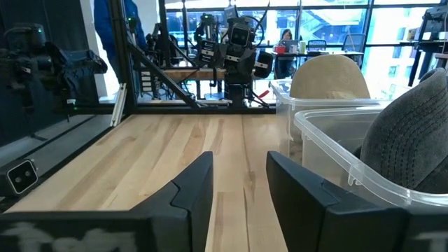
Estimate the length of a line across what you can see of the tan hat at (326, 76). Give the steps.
Real size ≈ 13.0 cm
Edge pixels: (294, 76), (362, 76)
Size in pixels = 362 − 294 = 68 px
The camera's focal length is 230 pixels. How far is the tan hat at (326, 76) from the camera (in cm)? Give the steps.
Depth = focal length × real size ÷ size in pixels = 230 × 13.0 ÷ 68 = 44.0 cm
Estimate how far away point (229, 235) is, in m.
0.30
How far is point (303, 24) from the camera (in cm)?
398.0
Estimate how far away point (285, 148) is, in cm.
44.9
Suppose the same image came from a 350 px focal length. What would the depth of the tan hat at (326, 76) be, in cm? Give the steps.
Depth = focal length × real size ÷ size in pixels = 350 × 13.0 ÷ 68 = 66.9 cm
